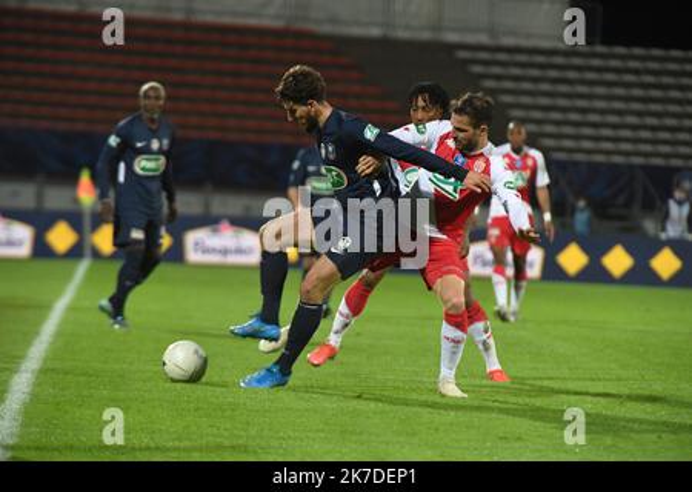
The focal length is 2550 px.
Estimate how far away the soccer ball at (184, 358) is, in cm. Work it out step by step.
Edge pixels: (162, 361), (207, 361)
Actual size ≈ 30.3 cm
Size in the image = 207 − 162 = 45 px
Distance = focal length × actual size / size in the image = 2550 × 30.3 / 45 = 1717.0 cm
